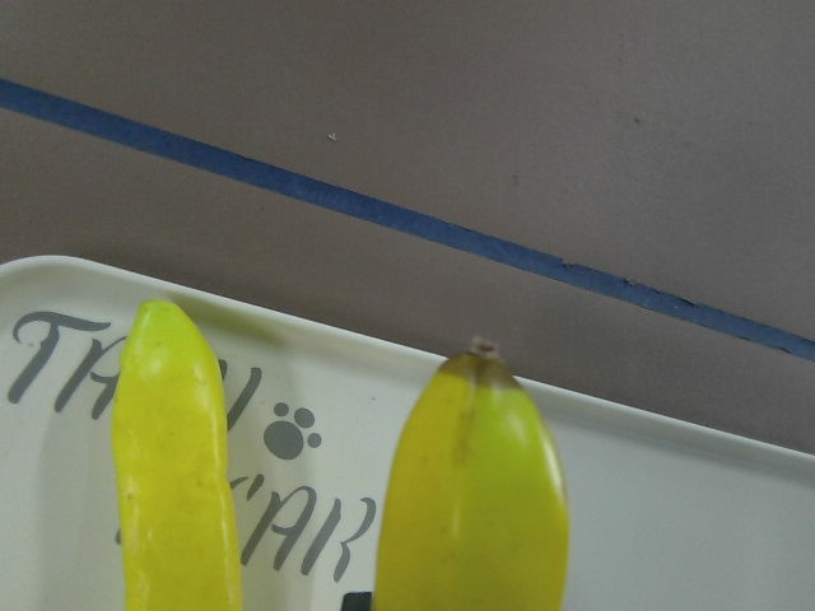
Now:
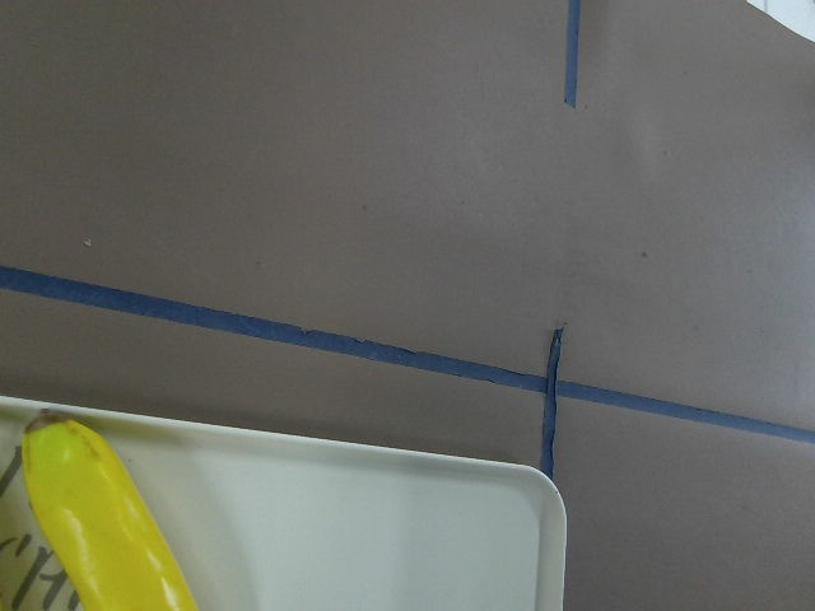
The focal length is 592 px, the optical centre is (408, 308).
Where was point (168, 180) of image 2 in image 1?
[420, 71]
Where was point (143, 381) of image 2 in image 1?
[387, 305]
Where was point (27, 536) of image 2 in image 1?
[259, 477]
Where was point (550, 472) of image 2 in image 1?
out of view
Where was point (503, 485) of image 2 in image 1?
[802, 485]
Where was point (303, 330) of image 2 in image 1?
[566, 263]
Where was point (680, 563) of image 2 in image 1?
out of view
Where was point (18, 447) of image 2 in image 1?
[255, 369]
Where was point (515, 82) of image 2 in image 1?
out of view
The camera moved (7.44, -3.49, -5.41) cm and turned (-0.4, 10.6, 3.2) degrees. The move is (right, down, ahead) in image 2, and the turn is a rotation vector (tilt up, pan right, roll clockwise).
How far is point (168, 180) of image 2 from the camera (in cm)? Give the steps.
Same point in image 1: (420, 71)
Lens distortion: small
Corrected for the turn = (420, 71) rotated by (0.4, -10.6, -3.2) degrees = (296, 65)
Disparity in x = 296 - 168 = 128 px
Pixels from centre = 296 - 408 = -112 px
Depth = (focal length × move right - pixels from centre × move ahead) / disparity = (592 × 7.44 - (-112) × (-5.41)) / 128 = (4404.48 - 605.92) / 128 = 3798.56 / 128 = 29.7 cm
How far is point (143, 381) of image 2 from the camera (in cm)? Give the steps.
Same point in image 1: (387, 305)
Lens distortion: small
Corrected for the turn = (387, 305) rotated by (0.4, -10.6, -3.2) degrees = (275, 305)
Disparity in x = 275 - 143 = 132 px
Pixels from centre = 275 - 408 = -133 px
Depth = (focal length × move right - pixels from centre × move ahead) / disparity = (592 × 7.44 - (-133) × (-5.41)) / 132 = (4404.48 - 719.53) / 132 = 3684.95 / 132 = 27.9 cm
